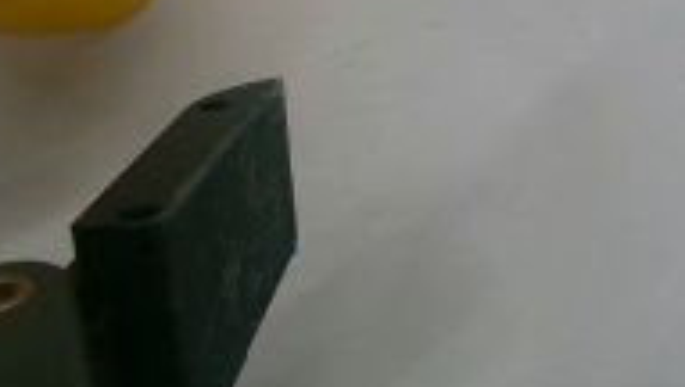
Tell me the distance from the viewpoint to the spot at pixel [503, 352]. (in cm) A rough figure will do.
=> 14 cm
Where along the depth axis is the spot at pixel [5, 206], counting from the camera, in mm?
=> 149 mm
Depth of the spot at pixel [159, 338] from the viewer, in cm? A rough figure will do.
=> 8 cm
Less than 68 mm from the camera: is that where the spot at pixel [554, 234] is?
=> nope
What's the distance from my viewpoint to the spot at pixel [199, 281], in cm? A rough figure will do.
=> 9 cm
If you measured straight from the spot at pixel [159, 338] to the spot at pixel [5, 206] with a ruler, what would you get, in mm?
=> 79 mm
